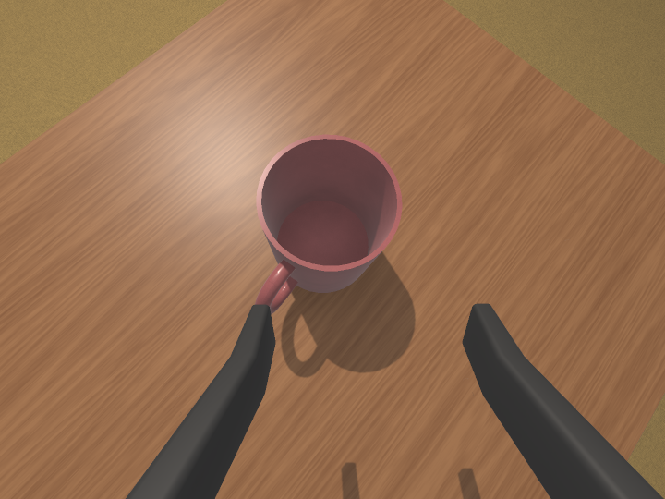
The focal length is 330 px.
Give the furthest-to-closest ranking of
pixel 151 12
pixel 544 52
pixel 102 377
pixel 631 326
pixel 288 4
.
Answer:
1. pixel 544 52
2. pixel 151 12
3. pixel 288 4
4. pixel 631 326
5. pixel 102 377

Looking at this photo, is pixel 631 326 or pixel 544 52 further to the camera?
pixel 544 52

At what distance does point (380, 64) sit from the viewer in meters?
0.350

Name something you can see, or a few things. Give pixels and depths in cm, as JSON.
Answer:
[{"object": "mug", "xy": [325, 214], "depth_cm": 30.0}]

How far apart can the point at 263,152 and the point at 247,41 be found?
130mm

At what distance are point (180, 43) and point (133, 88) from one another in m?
0.068

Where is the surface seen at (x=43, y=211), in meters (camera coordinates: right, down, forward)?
(-0.250, -0.033, 0.287)

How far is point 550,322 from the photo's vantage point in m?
0.295

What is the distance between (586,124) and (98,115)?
49.1 centimetres

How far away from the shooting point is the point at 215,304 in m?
0.278

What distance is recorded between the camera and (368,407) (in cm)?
26.7

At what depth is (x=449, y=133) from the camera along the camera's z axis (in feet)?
1.100

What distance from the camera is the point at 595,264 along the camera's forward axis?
0.311 metres

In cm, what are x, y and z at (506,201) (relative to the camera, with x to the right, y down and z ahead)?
(16.9, -4.6, 32.1)

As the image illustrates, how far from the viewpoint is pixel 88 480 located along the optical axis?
0.793 ft

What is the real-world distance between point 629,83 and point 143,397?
2.124 m

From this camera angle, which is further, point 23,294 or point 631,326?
point 631,326

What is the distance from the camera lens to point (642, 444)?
1.122 metres
